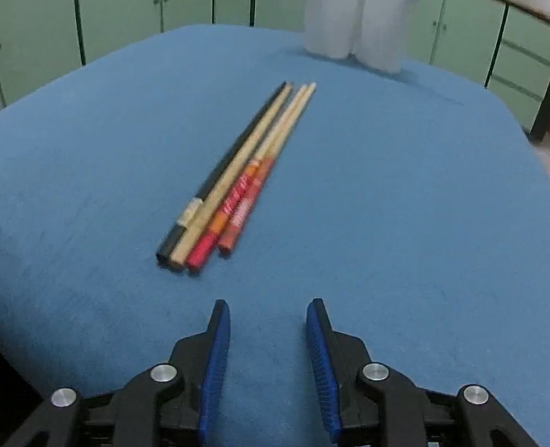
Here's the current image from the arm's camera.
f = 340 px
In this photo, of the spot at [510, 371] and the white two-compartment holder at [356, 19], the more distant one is the white two-compartment holder at [356, 19].
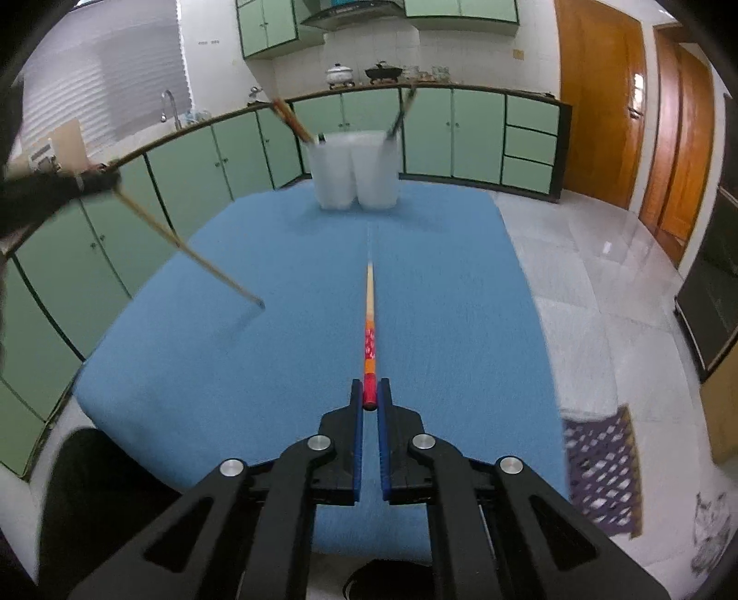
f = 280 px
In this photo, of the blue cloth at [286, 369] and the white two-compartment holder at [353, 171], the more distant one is the white two-compartment holder.
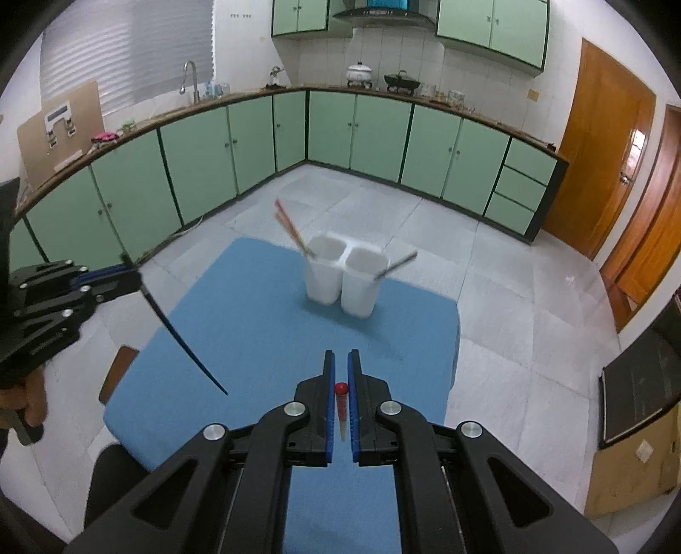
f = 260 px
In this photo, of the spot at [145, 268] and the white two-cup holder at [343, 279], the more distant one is the spot at [145, 268].
